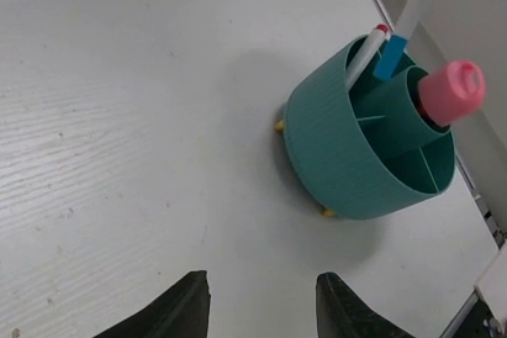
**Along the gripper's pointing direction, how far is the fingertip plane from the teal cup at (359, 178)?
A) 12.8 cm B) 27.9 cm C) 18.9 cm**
C)

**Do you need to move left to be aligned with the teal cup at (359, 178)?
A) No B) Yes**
A)

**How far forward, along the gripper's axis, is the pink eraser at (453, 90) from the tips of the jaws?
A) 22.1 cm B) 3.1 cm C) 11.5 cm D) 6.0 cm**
A)

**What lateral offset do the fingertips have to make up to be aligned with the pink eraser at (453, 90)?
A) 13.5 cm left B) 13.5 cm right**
B)

